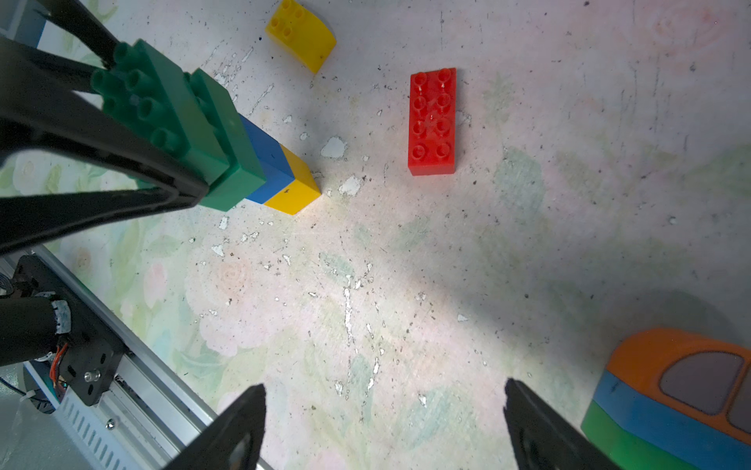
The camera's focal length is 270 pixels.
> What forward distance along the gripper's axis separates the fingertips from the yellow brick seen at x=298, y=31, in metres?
0.202
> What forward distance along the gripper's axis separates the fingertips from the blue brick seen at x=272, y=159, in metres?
0.111
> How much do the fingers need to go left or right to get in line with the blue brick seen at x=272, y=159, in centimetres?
left by 6.9
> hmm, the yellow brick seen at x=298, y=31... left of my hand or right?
left
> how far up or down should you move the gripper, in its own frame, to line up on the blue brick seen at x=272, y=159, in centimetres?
up by 5.7
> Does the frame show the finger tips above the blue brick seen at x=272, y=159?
no
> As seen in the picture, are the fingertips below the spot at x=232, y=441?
no
